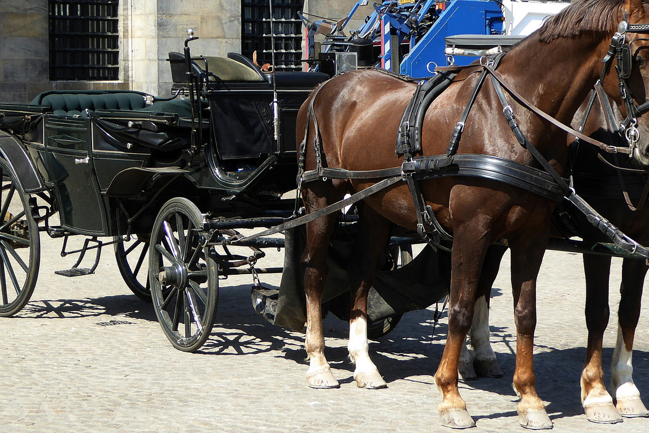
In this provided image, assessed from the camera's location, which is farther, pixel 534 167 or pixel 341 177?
pixel 341 177

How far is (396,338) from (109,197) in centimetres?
246

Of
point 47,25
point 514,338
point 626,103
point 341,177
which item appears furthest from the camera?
point 47,25

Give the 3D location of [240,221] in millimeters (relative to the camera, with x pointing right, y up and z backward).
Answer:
(-594, -38, -7404)

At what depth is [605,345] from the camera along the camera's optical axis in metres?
7.67

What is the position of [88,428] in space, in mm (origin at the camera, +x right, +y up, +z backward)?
(-1249, -1123, -5595)

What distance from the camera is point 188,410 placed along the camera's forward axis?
5.95 m

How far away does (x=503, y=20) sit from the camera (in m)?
17.8

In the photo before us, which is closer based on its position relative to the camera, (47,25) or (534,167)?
(534,167)

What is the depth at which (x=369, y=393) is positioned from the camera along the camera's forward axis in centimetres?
642

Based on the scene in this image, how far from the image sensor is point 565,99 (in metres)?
5.43

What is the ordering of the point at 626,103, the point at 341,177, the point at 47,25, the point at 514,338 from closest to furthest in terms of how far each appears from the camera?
the point at 626,103, the point at 341,177, the point at 514,338, the point at 47,25

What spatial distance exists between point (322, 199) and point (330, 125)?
0.49 meters

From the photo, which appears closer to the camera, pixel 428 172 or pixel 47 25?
pixel 428 172

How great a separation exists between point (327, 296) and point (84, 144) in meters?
2.53

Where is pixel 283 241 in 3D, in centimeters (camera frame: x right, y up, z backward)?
(-30, -19, -773)

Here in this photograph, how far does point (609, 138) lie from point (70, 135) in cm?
454

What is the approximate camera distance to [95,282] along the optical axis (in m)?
10.3

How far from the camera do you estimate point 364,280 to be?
22.5ft

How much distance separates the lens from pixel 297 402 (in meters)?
6.19

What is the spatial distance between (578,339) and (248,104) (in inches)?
120

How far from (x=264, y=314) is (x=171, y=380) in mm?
915

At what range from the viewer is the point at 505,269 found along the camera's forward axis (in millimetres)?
11324
